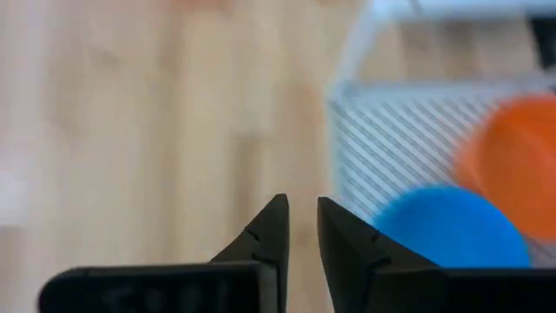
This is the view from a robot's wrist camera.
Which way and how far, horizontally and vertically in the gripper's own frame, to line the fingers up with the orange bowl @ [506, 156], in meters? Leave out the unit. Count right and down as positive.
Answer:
[0.195, 0.028]
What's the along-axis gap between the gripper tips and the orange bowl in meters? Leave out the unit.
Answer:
0.143
